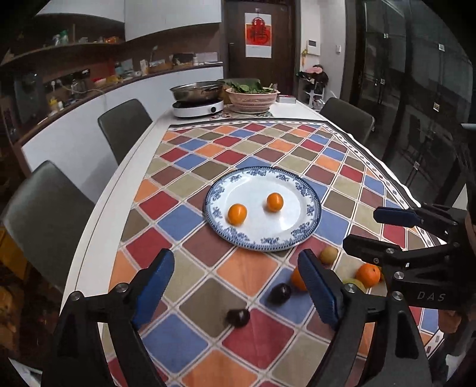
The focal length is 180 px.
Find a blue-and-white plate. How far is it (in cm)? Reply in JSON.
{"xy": [265, 230], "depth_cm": 29.6}
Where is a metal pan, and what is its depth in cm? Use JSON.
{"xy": [200, 92], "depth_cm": 65.9}
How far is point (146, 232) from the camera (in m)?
0.30
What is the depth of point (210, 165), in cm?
44.8
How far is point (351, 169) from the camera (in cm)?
44.1
